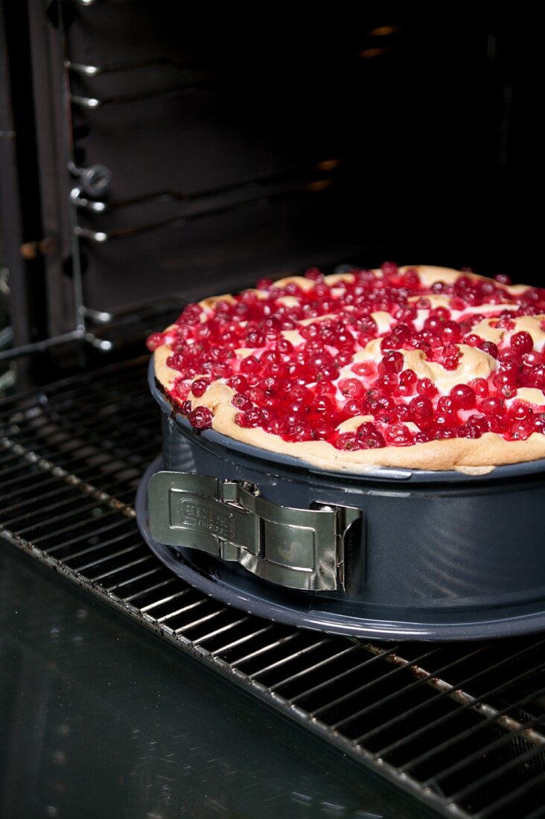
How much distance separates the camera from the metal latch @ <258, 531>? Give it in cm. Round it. about 76 cm
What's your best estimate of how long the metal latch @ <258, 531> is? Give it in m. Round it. about 0.09 m
